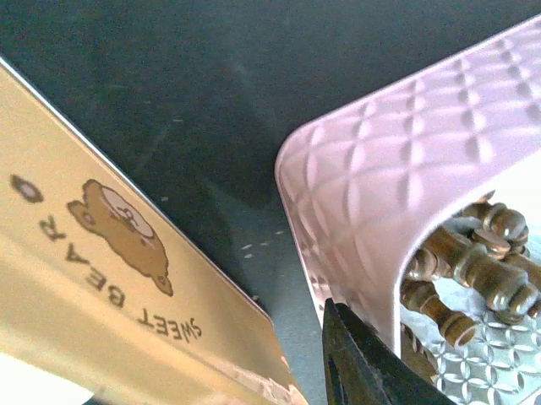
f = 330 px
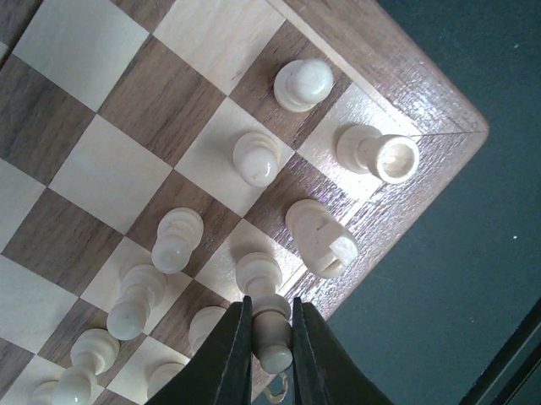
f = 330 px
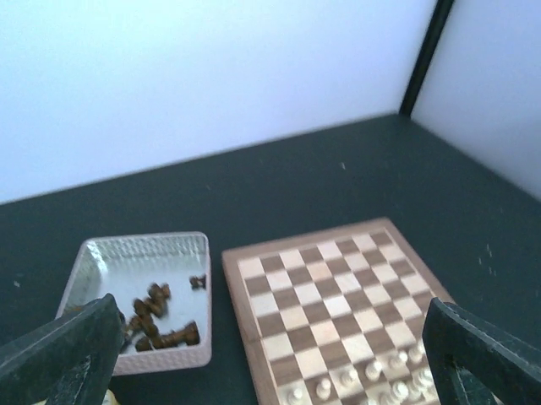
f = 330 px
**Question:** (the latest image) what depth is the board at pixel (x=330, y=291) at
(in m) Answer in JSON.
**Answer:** {"result_m": 0.454}

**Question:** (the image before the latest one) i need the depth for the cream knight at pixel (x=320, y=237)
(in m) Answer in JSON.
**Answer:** {"result_m": 0.094}

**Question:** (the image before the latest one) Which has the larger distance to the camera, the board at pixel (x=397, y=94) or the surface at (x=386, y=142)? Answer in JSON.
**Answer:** {"result": "board at pixel (x=397, y=94)"}

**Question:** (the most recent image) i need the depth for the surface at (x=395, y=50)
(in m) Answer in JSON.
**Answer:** {"result_m": 0.817}

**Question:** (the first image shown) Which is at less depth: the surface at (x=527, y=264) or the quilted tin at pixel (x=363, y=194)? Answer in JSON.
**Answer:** {"result": "quilted tin at pixel (x=363, y=194)"}

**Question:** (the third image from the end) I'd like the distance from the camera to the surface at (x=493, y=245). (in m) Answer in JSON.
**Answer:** {"result_m": 0.131}

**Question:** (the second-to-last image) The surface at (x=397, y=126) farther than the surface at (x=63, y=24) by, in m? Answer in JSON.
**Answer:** {"result_m": 0.020}

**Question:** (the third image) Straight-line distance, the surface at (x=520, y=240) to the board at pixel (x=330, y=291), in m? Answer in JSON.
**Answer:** {"result_m": 0.389}

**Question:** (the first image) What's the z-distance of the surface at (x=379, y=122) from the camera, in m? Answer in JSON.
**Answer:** {"result_m": 0.085}

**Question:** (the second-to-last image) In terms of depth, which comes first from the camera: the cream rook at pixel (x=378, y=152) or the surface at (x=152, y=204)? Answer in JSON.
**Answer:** {"result": "cream rook at pixel (x=378, y=152)"}

